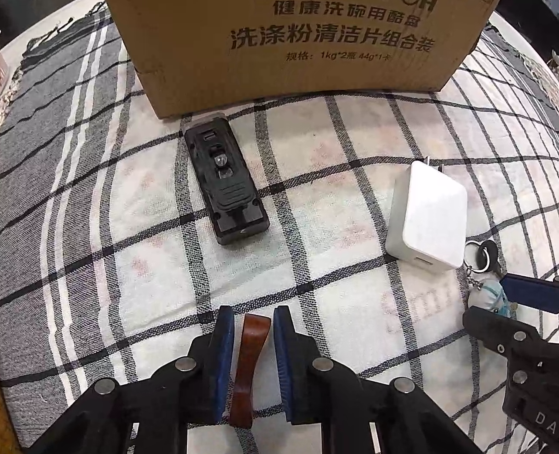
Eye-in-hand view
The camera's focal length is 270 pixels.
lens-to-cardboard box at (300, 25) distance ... 11 cm
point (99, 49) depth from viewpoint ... 19 cm
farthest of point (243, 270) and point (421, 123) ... point (421, 123)
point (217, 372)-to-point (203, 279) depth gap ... 6 cm
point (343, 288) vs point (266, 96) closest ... point (343, 288)
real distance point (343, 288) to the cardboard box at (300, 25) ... 14 cm
